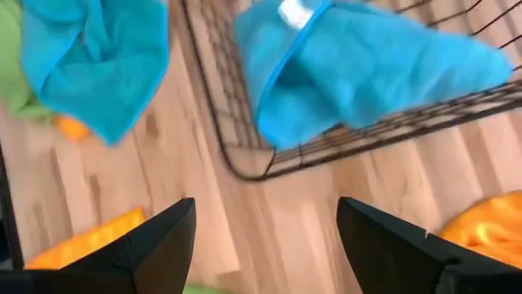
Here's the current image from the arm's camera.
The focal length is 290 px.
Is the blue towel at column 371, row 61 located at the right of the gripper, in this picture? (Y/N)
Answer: Y
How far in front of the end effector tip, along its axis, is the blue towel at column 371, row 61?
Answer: Something like 8 in.
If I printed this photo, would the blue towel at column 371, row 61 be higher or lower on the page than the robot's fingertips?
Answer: In the photo, the blue towel at column 371, row 61 appears higher than the robot's fingertips.
